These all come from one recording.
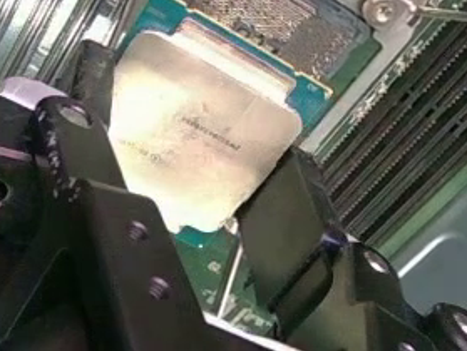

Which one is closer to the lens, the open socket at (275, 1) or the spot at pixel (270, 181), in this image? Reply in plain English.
Closer: the spot at pixel (270, 181)
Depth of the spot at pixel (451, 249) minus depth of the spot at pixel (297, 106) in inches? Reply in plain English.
About 3.2 inches further away.
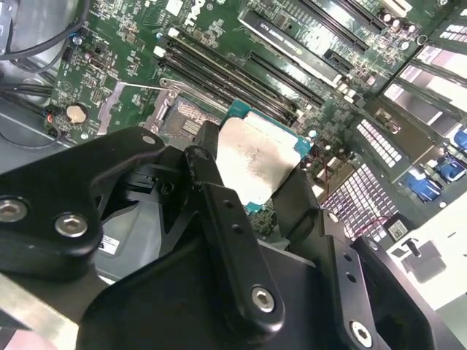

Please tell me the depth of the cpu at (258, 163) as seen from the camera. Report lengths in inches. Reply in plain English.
Close to 5.7 inches.
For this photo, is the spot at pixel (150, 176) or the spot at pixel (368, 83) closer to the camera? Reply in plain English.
The spot at pixel (150, 176), it seems.
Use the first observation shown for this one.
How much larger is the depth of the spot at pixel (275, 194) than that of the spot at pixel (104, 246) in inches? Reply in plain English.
2.8 inches.
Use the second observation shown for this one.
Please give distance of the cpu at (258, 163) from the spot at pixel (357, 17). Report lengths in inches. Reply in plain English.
It comes to 7.8 inches.
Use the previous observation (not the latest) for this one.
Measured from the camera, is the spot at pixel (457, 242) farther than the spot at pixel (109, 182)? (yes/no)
yes
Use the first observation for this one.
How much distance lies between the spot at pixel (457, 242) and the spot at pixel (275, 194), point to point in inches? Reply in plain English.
About 4.1 inches apart.
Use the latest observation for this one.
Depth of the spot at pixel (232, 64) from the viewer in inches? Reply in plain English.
11.0 inches or so.
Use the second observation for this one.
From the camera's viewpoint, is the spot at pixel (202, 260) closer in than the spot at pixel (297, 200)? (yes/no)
yes
